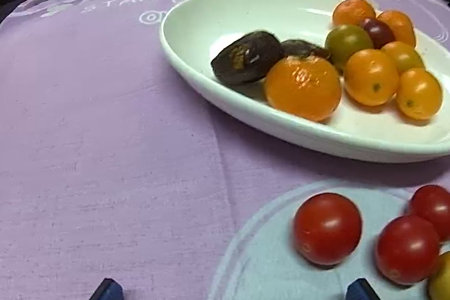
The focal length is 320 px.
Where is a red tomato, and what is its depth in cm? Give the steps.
Position in the image: (328, 222)
Edges: (327, 192), (327, 265)
Apparent span = 265 - 192 = 73 px
Real span ≈ 3.0 cm
Depth = focal length * real span / apparent span = 320 * 3.0 / 73 = 13.2 cm
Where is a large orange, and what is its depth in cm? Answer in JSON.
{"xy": [302, 86], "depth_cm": 16.1}
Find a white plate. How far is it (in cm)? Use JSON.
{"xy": [208, 22], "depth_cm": 24.8}
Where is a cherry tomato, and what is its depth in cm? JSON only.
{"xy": [433, 203], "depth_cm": 13.4}
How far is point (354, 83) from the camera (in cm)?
18.4
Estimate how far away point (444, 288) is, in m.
0.113
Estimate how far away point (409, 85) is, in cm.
17.8
